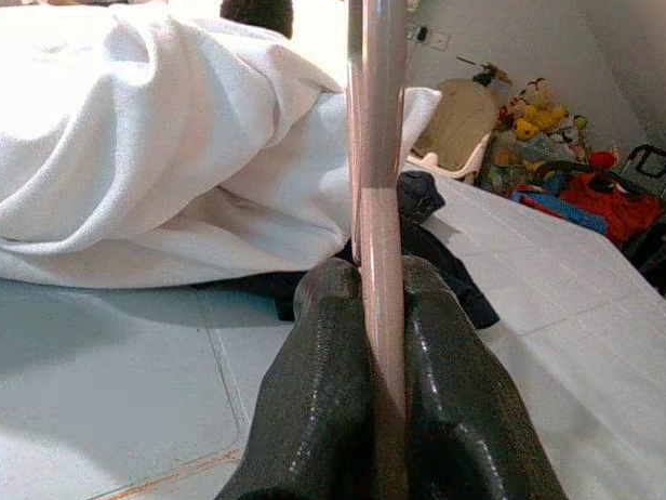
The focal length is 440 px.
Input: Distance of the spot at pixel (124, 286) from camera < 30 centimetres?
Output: Yes.
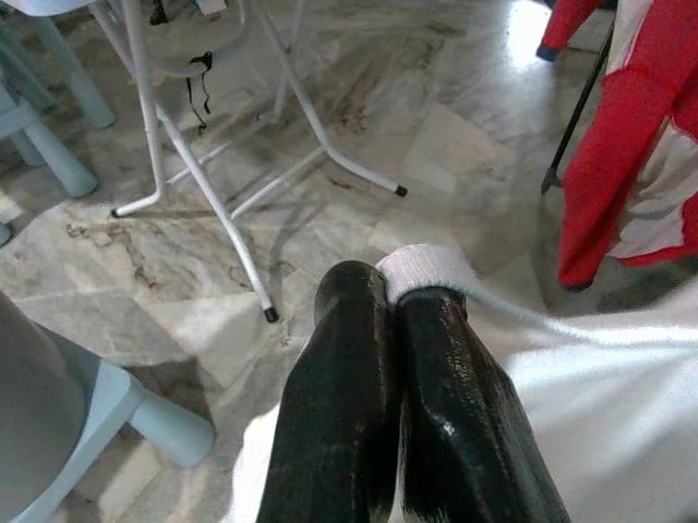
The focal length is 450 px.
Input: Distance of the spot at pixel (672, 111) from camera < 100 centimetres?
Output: Yes.
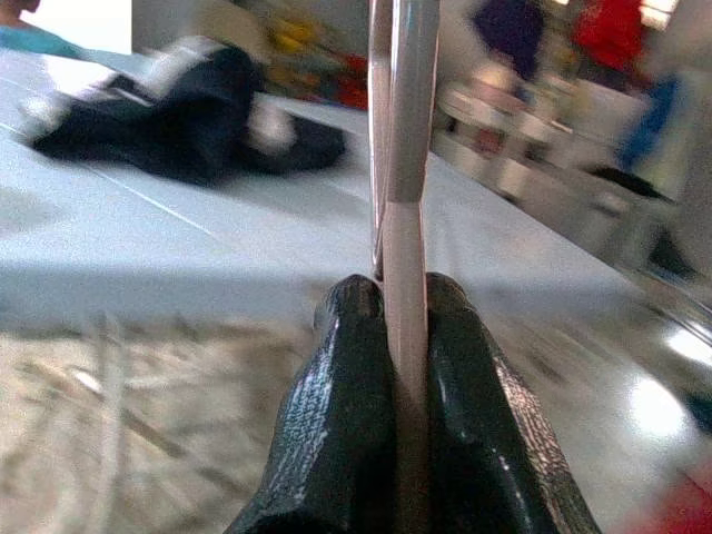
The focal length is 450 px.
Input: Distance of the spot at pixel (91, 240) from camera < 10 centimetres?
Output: No.
